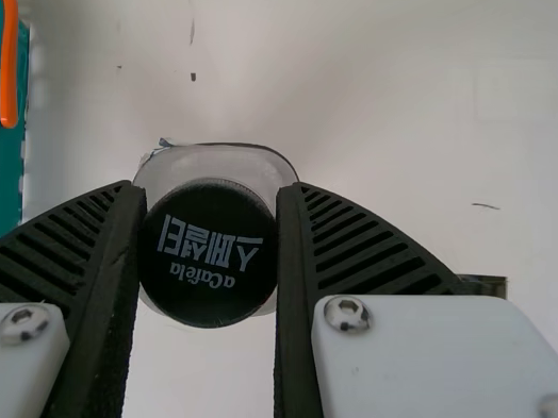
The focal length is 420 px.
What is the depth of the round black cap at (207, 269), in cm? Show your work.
Real size ~ 3.9 cm
Edges: (207, 179), (207, 327)
Size in pixels = 327 - 179 = 148 px
Depth = focal length * real size / size in pixels = 420 * 3.9 / 148 = 11.1 cm
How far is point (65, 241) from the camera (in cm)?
9.5
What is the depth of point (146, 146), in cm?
32.3
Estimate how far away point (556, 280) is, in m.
0.333
